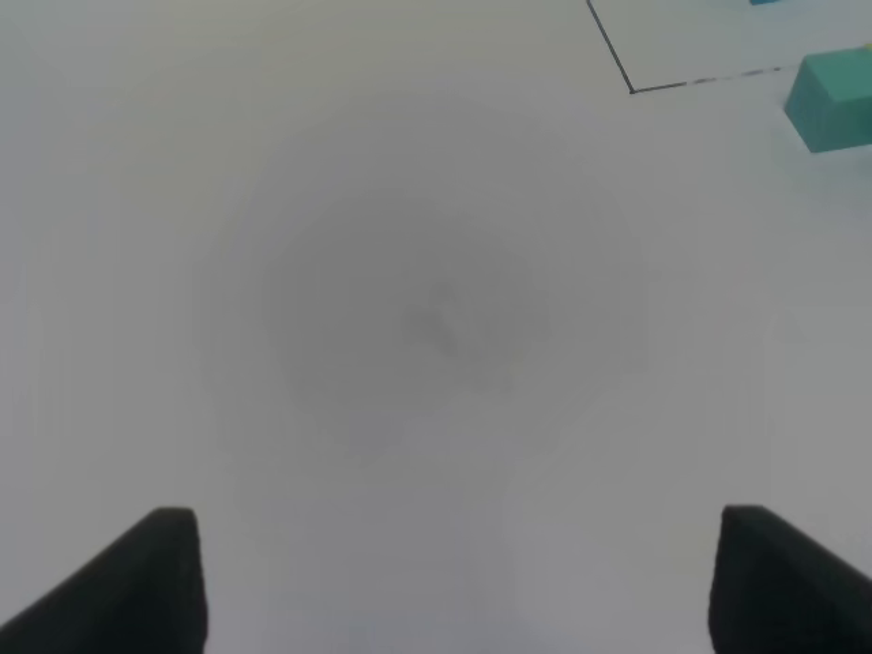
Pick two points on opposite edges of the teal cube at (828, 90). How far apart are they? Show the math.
Actual size ≈ 5.6 cm
Edge pixels: (828, 52), (828, 150)
Apparent size = 150 - 52 = 98 px
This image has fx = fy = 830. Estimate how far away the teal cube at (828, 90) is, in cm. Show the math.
Distance from the camera = focal length × actual size / apparent size = 830 × 5.6 / 98 = 47.4 cm
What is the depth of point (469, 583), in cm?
34.8
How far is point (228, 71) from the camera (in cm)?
55.0
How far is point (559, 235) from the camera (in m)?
0.455
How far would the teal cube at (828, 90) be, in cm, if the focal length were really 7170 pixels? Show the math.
Distance from the camera = focal length × actual size / apparent size = 7170 × 5.6 / 98 = 409.7 cm
